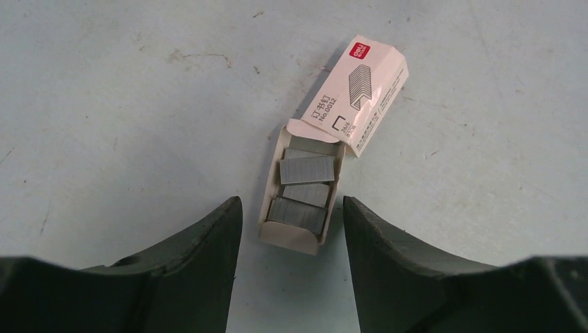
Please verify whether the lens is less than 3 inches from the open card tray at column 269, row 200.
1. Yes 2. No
2
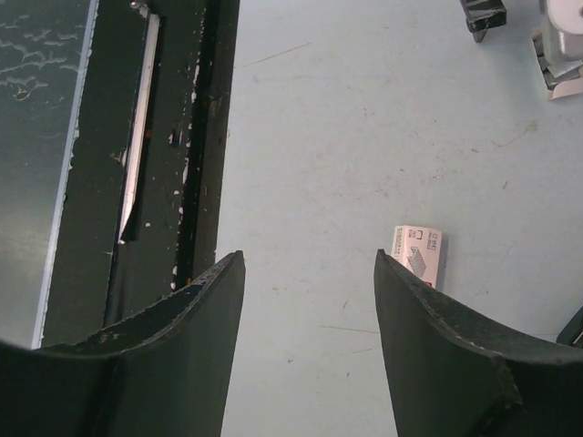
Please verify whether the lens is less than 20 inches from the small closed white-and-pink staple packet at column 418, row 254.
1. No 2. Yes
2
